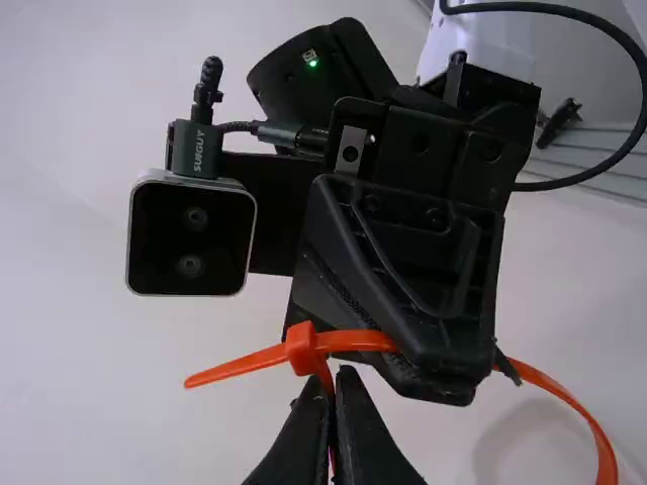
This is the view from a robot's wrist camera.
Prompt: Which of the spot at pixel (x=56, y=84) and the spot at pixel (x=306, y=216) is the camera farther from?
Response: The spot at pixel (x=56, y=84).

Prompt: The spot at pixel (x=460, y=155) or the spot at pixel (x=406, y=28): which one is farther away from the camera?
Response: The spot at pixel (x=406, y=28).

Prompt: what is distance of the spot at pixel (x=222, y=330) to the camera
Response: 87.5 cm.

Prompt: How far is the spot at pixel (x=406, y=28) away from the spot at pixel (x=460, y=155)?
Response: 80.1 cm.

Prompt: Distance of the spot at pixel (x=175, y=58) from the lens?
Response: 79.2 cm.

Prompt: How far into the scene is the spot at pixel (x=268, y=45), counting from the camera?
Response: 79.7 cm.

